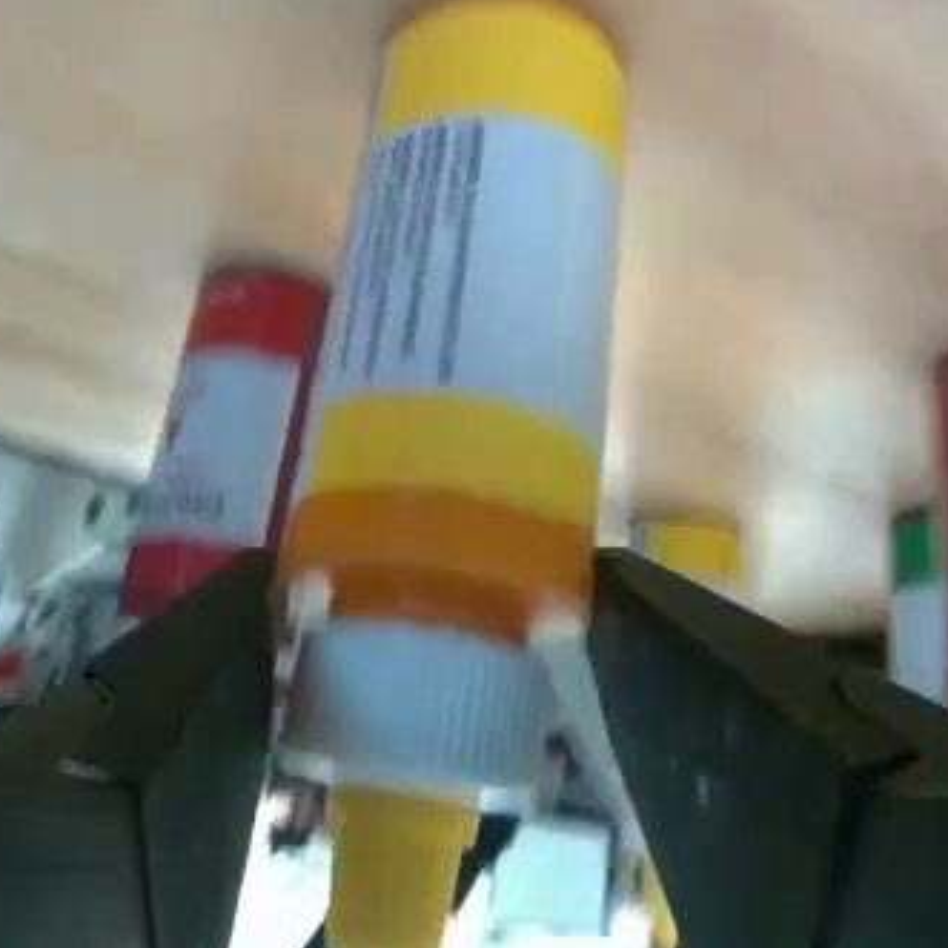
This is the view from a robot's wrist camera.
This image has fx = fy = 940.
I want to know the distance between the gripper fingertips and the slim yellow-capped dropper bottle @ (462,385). Estimated at 2.7 centimetres.
